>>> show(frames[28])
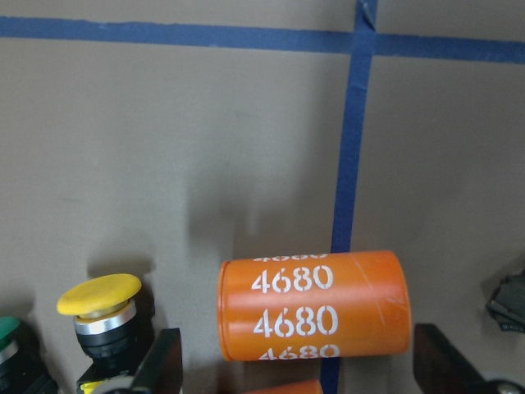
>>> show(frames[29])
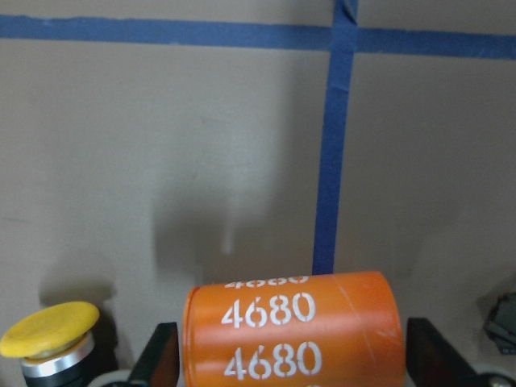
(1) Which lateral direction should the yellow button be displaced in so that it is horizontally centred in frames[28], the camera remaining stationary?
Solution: Right
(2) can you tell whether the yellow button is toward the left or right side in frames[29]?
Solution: Left
